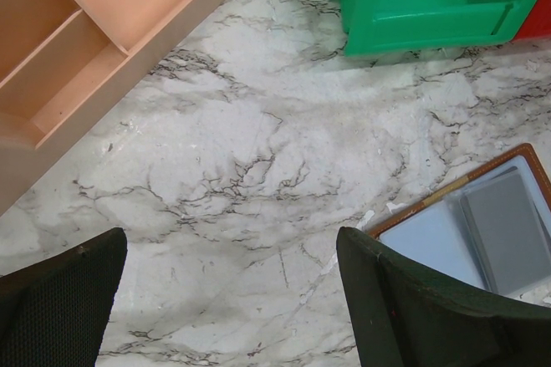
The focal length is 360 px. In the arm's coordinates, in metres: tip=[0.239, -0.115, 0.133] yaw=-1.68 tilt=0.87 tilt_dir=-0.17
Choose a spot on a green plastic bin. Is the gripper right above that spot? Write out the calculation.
Green plastic bin: at (400, 17)
Where the gripper would land: (226, 212)
Error right in the image ~ 0.109 m
Error up in the image ~ 0.127 m
Image right, in the arm's axes = (cos(yaw), sin(yaw)) = (cos(-1.68), sin(-1.68)) = (-0.109, -0.994)
Image up, in the arm's axes = (-sin(yaw), cos(yaw)) = (0.994, -0.109)
Move = error right * image right + error up * image up = 0.109 * (-0.109, -0.994) + 0.127 * (0.994, -0.109) = (0.114, -0.122) m
Target = tip + move = (0.239, -0.115) + (0.114, -0.122) = (0.353, -0.237) m
Distance to move = sqrt(0.114**2 + (-0.122)**2) = 0.167 m
Lined up (within 0.02 m)? 0.167 >= 0.02, so no
